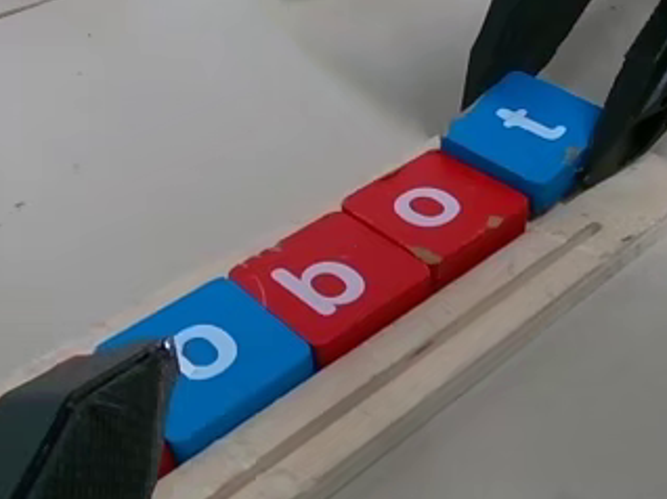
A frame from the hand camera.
(1) Say the depth of the spot at pixel (571,248). I need it in cm.
Solution: 17.7 cm
(2) What depth would a depth sensor at the camera report for the spot at pixel (579,235) (cm)?
Solution: 17.9 cm
(3) Depth comparison between the spot at pixel (359,9) and the spot at pixel (324,355): which is farther?
Solution: the spot at pixel (359,9)
